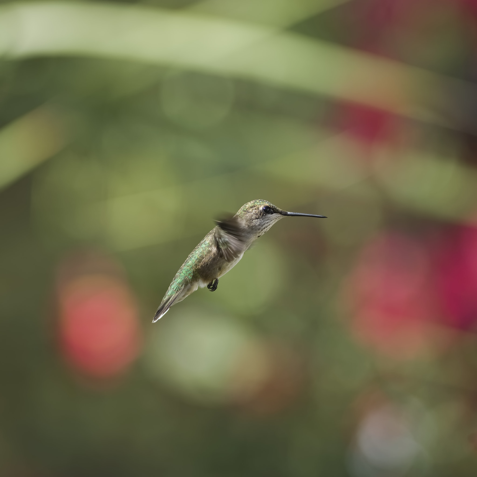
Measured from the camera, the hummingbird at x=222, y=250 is 345 millimetres away.
